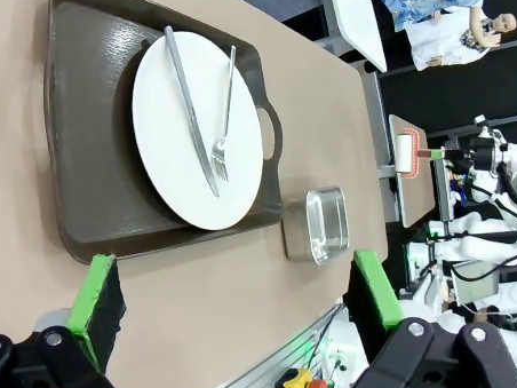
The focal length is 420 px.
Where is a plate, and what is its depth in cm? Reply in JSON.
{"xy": [165, 144], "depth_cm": 46.7}
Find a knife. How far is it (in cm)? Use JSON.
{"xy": [200, 148], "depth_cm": 51.6}
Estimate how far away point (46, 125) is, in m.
0.353
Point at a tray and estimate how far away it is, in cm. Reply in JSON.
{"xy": [111, 211], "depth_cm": 40.8}
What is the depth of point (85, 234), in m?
0.376
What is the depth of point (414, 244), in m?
2.077
